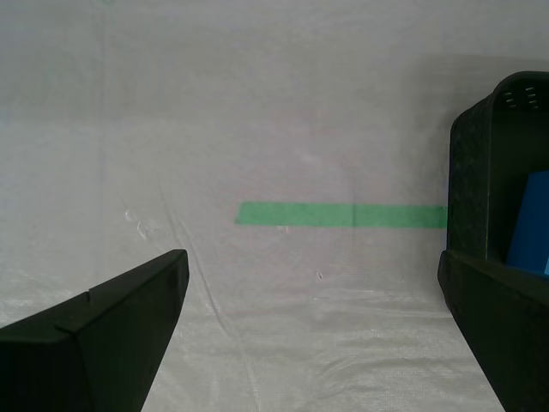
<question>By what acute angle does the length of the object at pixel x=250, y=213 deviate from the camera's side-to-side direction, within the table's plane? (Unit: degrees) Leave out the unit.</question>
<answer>1</answer>
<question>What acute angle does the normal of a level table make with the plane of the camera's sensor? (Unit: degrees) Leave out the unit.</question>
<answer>89</answer>
